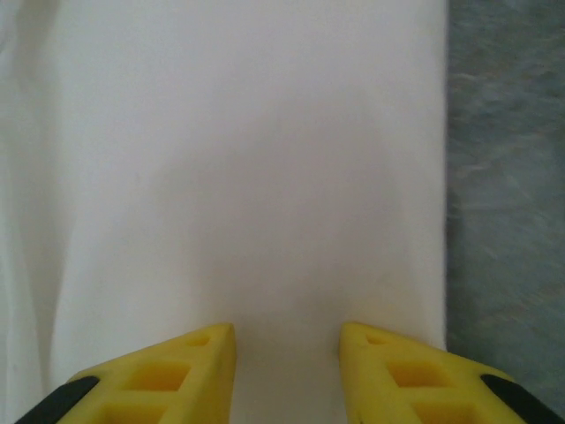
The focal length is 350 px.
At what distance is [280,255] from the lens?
0.341 feet

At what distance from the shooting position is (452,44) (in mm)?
93

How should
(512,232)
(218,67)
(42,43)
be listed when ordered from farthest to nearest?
(42,43)
(218,67)
(512,232)

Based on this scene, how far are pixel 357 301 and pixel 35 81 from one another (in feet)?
0.486

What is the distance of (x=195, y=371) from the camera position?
6.6 cm

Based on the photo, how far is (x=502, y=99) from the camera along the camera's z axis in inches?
3.48

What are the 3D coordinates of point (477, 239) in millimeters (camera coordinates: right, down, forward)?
(49, 8, 89)

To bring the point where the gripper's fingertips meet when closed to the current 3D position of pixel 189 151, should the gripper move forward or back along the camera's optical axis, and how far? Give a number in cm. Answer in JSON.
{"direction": "forward", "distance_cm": 2.1}

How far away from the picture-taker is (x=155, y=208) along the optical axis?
0.117 meters

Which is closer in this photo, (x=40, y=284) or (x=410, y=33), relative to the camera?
(x=410, y=33)

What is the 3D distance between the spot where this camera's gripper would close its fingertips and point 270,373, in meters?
0.018

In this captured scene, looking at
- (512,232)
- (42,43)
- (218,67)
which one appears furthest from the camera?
(42,43)

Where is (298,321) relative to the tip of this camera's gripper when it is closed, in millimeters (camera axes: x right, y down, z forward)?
(3, -2, 8)

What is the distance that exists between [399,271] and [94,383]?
0.075 metres

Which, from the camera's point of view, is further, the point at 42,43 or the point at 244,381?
the point at 42,43

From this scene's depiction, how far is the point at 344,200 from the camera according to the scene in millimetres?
100

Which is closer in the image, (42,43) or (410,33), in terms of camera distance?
(410,33)

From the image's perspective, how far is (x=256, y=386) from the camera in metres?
0.105

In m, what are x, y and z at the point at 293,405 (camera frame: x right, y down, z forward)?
(0.002, 0.058, 0.102)

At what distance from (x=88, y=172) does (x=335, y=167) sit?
92mm

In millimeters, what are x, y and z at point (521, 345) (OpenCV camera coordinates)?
(58, 34, 84)

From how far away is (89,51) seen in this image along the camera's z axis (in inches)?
5.09

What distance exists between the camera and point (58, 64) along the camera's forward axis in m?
0.133

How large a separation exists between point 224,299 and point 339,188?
50mm

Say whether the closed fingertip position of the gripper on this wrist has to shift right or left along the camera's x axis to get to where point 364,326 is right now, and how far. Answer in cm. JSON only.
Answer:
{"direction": "right", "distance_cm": 1.9}
